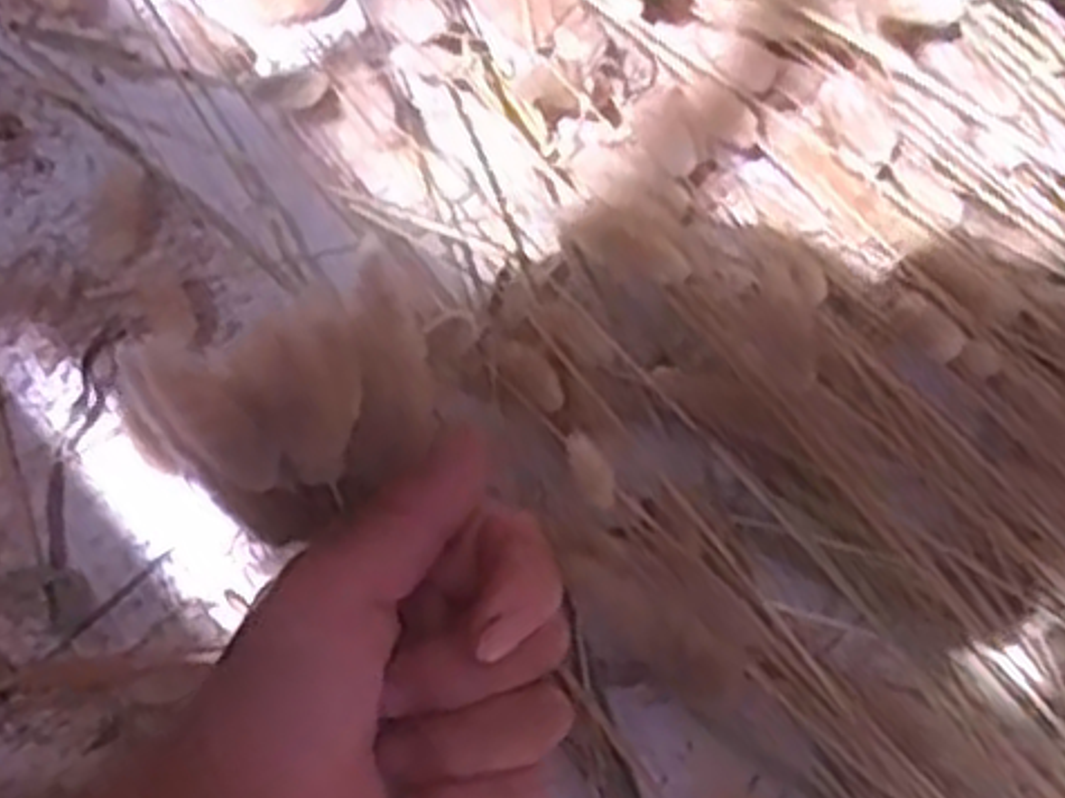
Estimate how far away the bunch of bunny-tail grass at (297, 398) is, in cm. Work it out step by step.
Endpoints: (136, 441), (424, 335)
Real span ≈ 7.4 cm
Span in the image = √((424 − 136)² + (441 − 335)²) = 307 px
Focal length ≈ 1410 px
Distance from the camera = focal length × real span / span in the image = 1410 × 7.4 / 307 = 34.0 cm
